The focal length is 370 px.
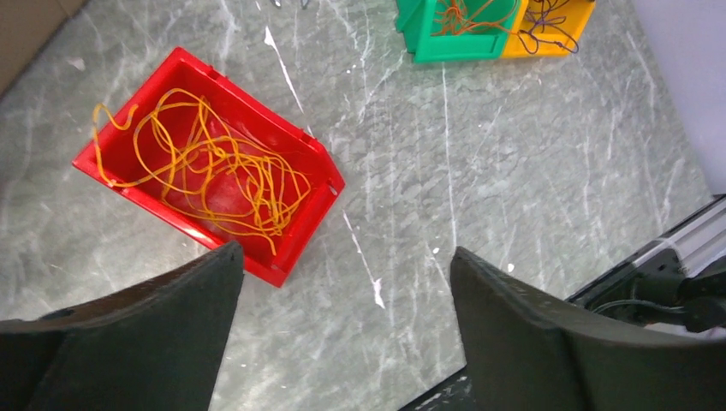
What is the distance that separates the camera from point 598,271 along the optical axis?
1.649ft

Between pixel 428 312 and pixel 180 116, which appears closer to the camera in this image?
pixel 180 116

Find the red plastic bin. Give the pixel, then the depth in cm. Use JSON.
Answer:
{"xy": [308, 228], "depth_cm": 34.7}

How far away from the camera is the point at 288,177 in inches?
14.86

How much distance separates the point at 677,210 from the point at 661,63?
252 millimetres

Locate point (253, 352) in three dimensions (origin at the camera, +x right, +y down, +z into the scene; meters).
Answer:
(-0.103, 0.138, 0.351)

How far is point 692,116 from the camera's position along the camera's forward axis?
612mm

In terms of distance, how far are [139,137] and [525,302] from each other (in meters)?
0.311

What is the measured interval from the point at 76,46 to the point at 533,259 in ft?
1.782

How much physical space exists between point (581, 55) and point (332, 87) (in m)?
0.398

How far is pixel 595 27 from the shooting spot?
565 mm

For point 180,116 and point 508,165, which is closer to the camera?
point 180,116

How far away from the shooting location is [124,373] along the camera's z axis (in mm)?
74

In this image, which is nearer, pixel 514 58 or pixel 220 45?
pixel 220 45

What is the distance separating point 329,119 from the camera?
405 millimetres

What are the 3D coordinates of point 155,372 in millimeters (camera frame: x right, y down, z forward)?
(-48, 39, 86)

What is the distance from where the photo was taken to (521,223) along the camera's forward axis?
471mm

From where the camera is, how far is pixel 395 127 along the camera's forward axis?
430 mm
